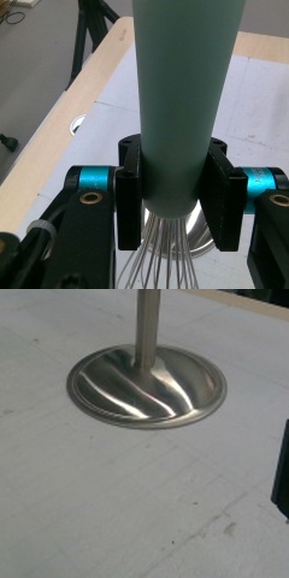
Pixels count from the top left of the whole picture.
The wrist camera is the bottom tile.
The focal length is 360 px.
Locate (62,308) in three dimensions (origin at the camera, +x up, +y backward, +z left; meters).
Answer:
(0.178, -0.497, 0.115)

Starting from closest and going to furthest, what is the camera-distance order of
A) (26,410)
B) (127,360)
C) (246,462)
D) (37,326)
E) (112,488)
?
(112,488), (246,462), (26,410), (127,360), (37,326)

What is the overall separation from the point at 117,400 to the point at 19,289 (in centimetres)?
36.4

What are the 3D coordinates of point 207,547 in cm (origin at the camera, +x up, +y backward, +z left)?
(-6.4, -22.0, -3.4)

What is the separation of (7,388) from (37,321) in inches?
6.43

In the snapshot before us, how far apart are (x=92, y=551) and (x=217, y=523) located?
77 millimetres

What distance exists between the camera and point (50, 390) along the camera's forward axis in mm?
335

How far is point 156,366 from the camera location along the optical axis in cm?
35.1

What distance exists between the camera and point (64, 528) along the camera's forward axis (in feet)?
0.719

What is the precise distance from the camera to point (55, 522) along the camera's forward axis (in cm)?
22.2

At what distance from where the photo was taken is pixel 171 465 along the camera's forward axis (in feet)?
0.881

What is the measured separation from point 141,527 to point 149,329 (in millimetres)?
173

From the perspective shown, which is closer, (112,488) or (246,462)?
(112,488)

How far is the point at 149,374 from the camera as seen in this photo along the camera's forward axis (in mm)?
341

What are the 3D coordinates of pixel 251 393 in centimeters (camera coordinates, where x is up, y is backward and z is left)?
(3.6, -34.5, -9.0)

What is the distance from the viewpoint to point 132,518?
0.230 m

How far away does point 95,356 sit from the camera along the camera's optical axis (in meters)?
0.376

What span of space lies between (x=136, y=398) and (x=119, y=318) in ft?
0.641

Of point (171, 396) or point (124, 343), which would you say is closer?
point (171, 396)

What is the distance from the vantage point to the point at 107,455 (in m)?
0.272

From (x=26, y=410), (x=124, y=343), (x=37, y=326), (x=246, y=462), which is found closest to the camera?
(x=246, y=462)

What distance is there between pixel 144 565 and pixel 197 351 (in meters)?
0.257

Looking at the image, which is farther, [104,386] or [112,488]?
[104,386]
